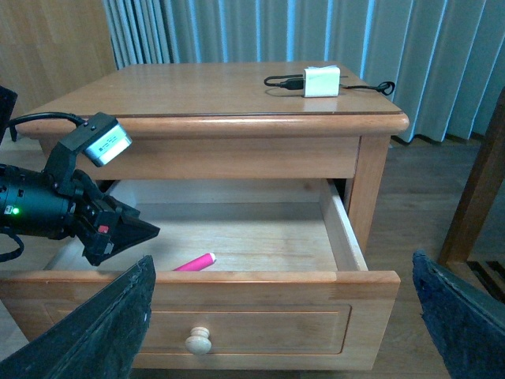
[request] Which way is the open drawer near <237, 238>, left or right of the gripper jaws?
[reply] Horizontally, the open drawer near <237, 238> is offset from the gripper to the left.
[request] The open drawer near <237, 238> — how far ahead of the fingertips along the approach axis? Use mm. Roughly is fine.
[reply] Along where the gripper points, the separation between its tips and the open drawer near <237, 238> is 316 mm.
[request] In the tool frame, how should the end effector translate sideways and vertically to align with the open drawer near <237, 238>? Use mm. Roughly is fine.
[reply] To line the gripper up with the open drawer near <237, 238> in its own frame, it should move 33 mm to the left and 238 mm down.
